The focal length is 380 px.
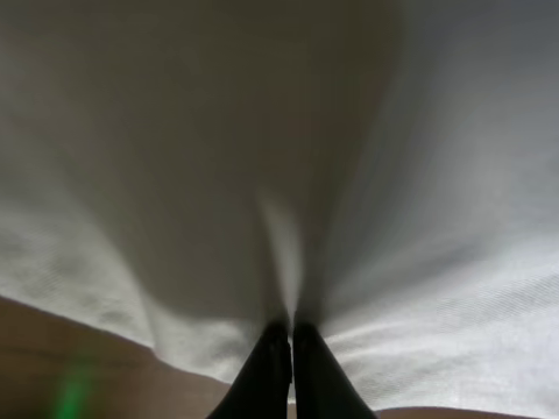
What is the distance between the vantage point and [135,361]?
0.110 m

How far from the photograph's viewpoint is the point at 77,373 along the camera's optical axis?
111mm

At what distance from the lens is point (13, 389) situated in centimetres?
11.4

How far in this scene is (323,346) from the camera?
8.0 centimetres

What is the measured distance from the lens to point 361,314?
10.9 centimetres

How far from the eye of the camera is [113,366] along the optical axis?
111 mm

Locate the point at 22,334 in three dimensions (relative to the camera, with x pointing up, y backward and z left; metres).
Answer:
(-0.032, -0.098, 0.066)

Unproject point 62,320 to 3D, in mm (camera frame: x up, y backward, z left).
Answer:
(-28, -96, 55)

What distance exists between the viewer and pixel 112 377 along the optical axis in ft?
0.375

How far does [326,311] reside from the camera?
0.352 feet

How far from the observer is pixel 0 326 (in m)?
0.096

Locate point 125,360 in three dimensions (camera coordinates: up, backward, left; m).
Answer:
(-0.043, -0.109, 0.044)

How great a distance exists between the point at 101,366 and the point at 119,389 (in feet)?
0.044
